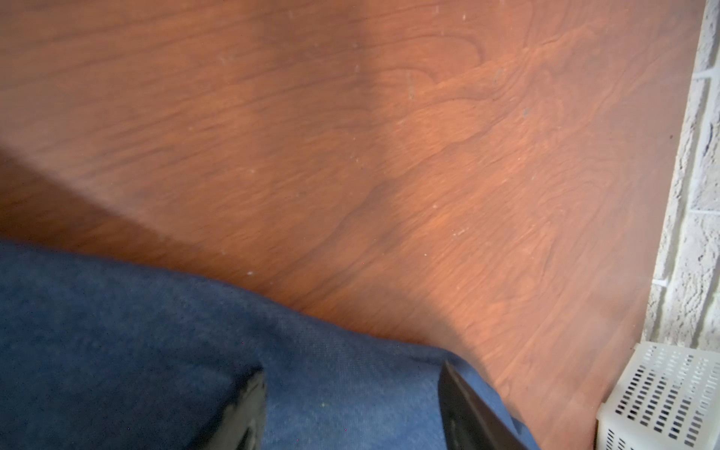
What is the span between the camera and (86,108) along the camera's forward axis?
6.3 centimetres

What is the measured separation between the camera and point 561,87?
0.174 meters

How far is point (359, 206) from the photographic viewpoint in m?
0.109

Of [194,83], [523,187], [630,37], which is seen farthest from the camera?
[630,37]

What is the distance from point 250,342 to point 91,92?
3.14 inches

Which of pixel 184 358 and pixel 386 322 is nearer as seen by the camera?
pixel 184 358

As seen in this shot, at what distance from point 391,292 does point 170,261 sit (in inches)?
3.68

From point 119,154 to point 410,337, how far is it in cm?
14.2

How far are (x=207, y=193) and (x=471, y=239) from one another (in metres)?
0.142

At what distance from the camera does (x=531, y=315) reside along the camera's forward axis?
221mm

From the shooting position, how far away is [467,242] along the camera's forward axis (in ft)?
0.504

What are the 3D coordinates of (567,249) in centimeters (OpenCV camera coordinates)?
(20.0, 1.4, 23.4)

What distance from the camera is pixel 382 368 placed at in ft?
0.401

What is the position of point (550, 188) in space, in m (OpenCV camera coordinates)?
(0.153, -0.033, 0.195)

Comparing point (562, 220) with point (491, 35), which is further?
point (562, 220)

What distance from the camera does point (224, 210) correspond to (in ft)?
0.271

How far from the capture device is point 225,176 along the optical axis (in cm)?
8.1
